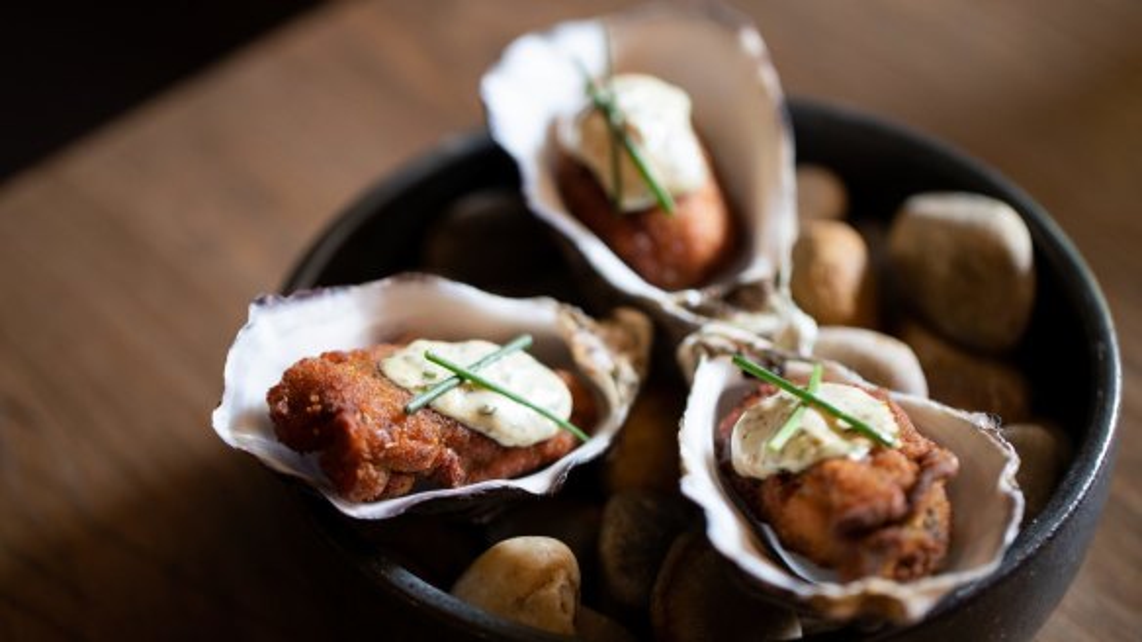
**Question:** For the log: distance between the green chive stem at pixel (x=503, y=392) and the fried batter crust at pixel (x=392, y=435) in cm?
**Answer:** The distance is about 2.7cm.

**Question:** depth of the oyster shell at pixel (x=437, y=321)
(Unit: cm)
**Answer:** It's 47.8cm away.

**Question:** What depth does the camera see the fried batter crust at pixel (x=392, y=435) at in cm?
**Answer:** Close to 43.4cm.

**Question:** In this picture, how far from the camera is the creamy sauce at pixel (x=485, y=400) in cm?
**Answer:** Somewhere near 44.6cm.

